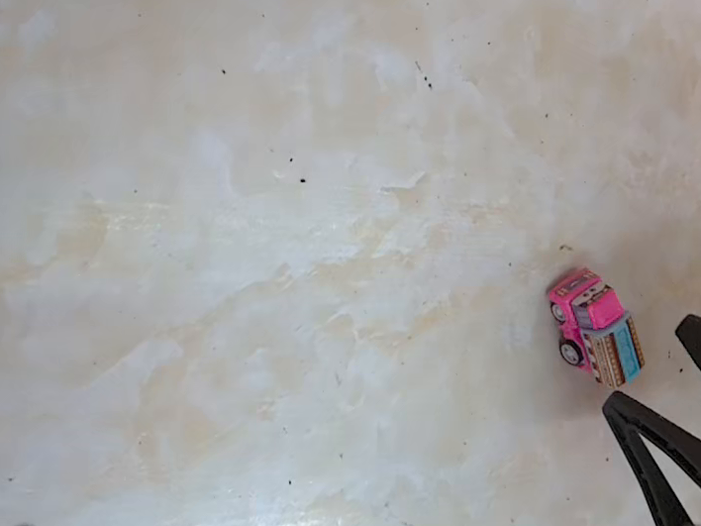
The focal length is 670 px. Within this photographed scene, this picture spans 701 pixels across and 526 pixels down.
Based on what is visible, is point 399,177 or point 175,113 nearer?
point 175,113

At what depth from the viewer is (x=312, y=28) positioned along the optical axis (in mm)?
269

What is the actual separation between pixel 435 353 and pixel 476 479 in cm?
6.7

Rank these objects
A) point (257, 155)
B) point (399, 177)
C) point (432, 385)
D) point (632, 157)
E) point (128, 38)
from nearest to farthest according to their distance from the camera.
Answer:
1. point (128, 38)
2. point (257, 155)
3. point (399, 177)
4. point (432, 385)
5. point (632, 157)

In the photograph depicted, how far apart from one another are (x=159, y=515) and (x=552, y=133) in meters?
0.250

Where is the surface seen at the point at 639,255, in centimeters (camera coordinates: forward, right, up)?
(39.6, 17.2, 0.6)

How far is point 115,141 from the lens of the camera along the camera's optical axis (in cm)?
23.4

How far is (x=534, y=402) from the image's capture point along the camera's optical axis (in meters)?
0.357

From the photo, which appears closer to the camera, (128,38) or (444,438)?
(128,38)

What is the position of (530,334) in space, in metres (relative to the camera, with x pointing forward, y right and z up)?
(0.352, 0.093, -0.033)

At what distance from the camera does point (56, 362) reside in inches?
9.15

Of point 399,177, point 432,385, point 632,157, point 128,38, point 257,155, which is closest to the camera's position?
point 128,38

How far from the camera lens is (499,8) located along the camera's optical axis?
32.1cm

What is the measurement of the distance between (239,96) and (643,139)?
0.841 ft

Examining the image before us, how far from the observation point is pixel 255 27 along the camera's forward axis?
0.256 m

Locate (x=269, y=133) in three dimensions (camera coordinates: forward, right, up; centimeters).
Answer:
(26.4, -3.3, 5.0)

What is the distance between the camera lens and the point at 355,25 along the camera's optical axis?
0.279 m

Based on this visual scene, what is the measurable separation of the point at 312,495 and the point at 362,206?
11.5 cm

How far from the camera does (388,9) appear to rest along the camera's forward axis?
0.287 m

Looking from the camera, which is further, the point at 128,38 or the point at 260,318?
the point at 260,318

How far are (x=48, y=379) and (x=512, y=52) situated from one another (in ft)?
0.817

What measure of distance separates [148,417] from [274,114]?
0.117 meters

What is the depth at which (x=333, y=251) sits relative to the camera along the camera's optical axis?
284 mm
